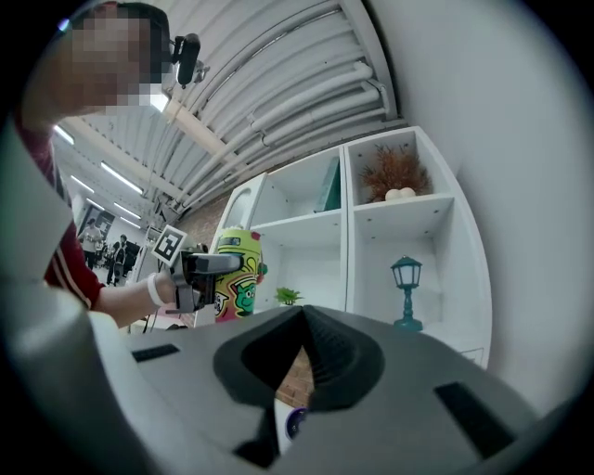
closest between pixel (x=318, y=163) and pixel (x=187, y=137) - Pixel (x=318, y=163)
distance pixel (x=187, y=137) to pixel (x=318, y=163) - 2192 millimetres
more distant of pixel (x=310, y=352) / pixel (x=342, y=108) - Pixel (x=342, y=108)
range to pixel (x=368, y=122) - 929 millimetres
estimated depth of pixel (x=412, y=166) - 367 millimetres
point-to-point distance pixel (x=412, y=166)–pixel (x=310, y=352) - 560 millimetres
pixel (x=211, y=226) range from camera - 1639 millimetres
